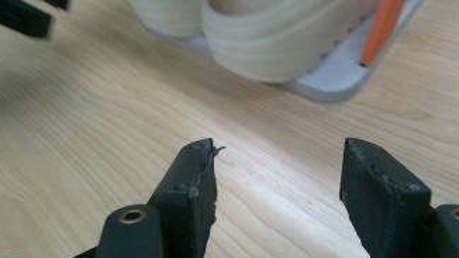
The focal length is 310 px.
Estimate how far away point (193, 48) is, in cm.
27.8
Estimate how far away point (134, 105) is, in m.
0.262
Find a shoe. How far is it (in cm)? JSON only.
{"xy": [278, 20], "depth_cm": 18.1}
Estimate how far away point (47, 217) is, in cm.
22.3
